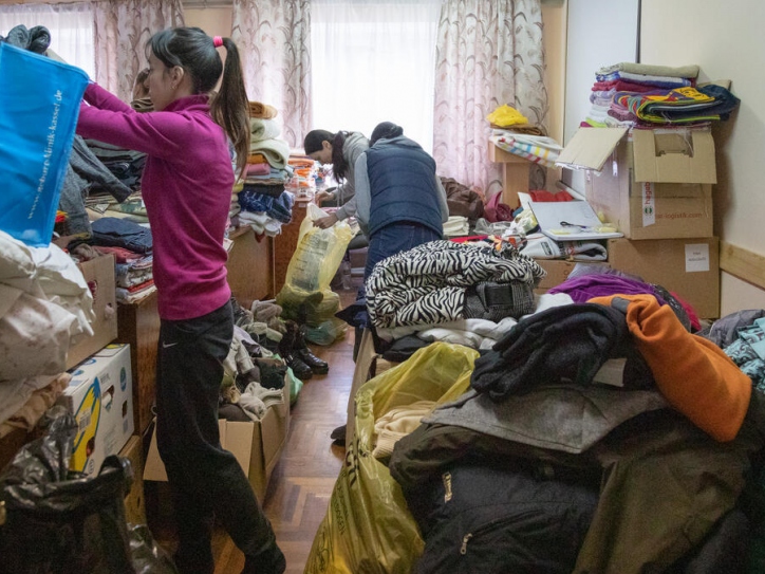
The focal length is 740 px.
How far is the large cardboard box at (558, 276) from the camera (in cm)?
304.1
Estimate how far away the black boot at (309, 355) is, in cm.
363.7
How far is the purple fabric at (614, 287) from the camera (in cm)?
220.9
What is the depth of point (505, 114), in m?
4.961
